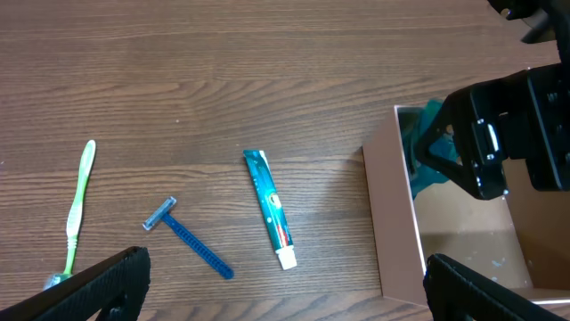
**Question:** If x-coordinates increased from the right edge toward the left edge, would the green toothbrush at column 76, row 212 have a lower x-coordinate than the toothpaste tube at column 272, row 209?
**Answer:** no

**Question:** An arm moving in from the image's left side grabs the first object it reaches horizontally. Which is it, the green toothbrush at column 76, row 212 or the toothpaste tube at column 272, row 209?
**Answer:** the green toothbrush

